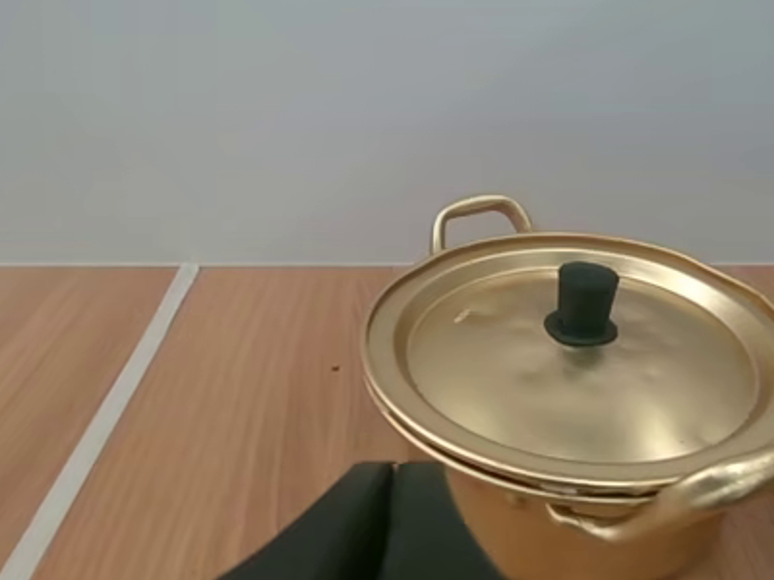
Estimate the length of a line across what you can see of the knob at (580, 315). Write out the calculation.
Physical size ≈ 3.2 cm
Endpoints: (579, 347), (583, 262)
Size in the image = √((583 - 579)² + (347 - 262)²) = 85 px
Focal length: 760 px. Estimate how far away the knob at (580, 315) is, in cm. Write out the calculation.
Depth = focal length × physical size / size in the image = 760 × 3.2 / 85 = 28.6 cm
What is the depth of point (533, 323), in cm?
29.0
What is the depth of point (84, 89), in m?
0.428
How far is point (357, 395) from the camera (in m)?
0.374
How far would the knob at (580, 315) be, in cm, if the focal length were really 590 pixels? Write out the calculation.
Depth = focal length × physical size / size in the image = 590 × 3.2 / 85 = 22.2 cm
